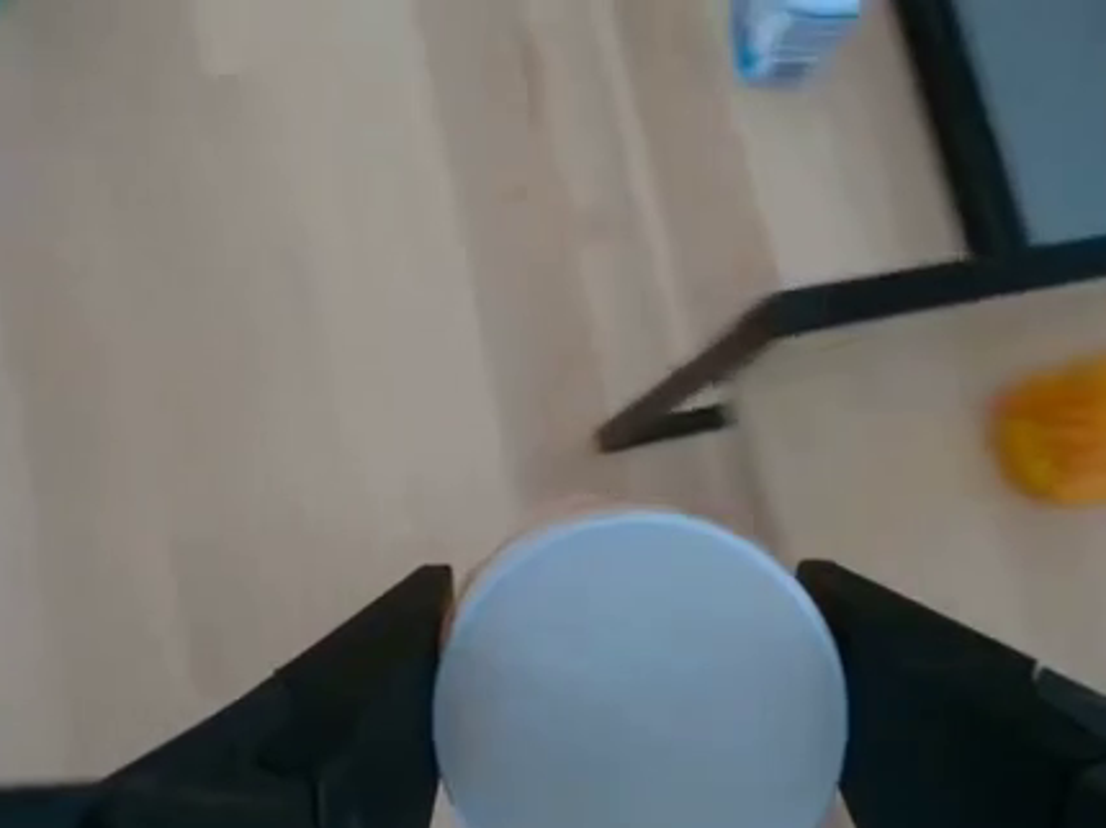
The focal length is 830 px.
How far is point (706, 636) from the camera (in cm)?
8.9
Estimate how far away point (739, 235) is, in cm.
38.7
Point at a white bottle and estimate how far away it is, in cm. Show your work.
Pixel: (785, 42)
Edge pixels: (734, 42), (839, 42)
Size in pixels = 839 - 734 = 105 px
True size ≈ 4.9 cm
Depth = focal length × true size / size in pixels = 830 × 4.9 / 105 = 38.7 cm
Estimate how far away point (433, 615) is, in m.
0.089
